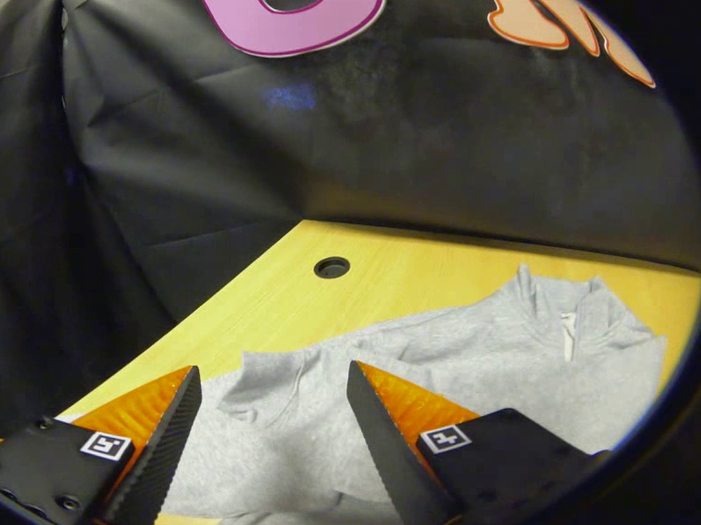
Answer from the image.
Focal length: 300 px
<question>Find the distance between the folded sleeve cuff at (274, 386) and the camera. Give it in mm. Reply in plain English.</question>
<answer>Estimated at 262 mm.</answer>
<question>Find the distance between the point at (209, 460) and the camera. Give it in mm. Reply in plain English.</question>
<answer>Estimated at 187 mm.</answer>
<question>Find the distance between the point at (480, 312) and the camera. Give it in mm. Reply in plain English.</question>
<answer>Estimated at 309 mm.</answer>
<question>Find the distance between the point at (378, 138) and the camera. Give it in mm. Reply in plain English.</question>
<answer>Estimated at 417 mm.</answer>
